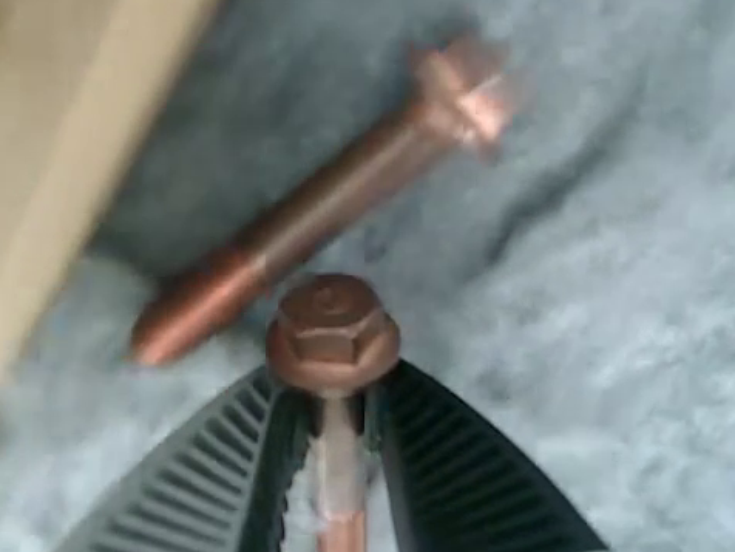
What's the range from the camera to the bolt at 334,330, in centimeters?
10.6 cm
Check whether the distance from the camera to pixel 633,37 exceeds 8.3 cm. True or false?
true
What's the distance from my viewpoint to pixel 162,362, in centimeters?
13.5 cm
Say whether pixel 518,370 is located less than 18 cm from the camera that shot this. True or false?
true
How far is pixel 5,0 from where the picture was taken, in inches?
4.4 in
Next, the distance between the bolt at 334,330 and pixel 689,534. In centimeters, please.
11.5 cm
